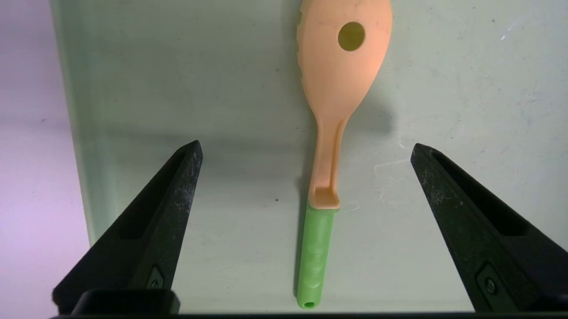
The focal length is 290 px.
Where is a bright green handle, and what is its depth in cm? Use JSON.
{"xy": [318, 224], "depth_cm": 14.8}
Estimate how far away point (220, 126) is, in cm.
13.2
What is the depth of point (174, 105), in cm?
12.7
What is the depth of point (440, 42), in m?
0.13
